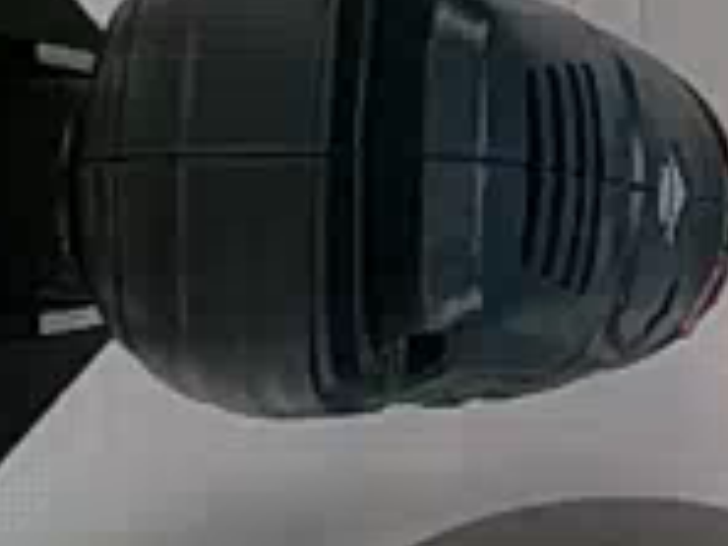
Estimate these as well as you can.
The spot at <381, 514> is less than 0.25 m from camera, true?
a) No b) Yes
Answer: a)
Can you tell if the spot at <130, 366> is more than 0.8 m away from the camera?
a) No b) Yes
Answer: a)
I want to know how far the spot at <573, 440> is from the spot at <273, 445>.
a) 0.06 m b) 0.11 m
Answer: b)
